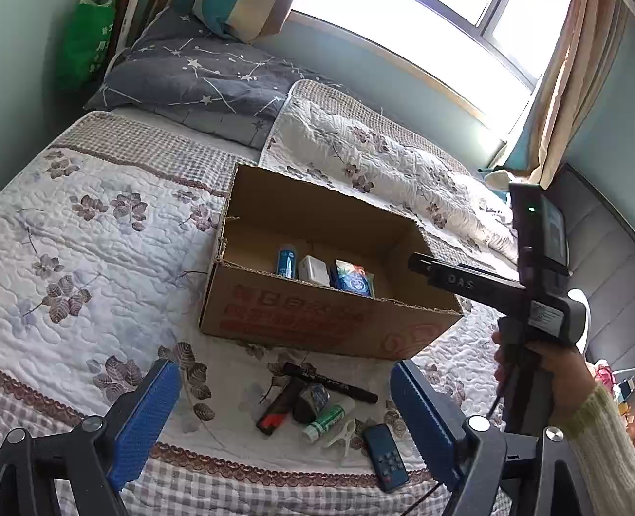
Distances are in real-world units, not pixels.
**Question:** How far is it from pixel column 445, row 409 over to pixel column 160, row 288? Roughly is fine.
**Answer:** Looks like 14 in.

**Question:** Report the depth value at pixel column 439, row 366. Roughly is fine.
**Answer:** It's about 18 in away.

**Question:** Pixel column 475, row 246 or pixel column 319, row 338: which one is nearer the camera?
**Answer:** I'd say pixel column 319, row 338.

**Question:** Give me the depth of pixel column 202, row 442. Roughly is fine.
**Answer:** Looks like 9 in.

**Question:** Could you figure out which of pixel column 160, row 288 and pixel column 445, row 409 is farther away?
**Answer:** Pixel column 160, row 288 is further away.

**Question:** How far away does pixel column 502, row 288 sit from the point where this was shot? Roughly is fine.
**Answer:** Estimated at 7 in.

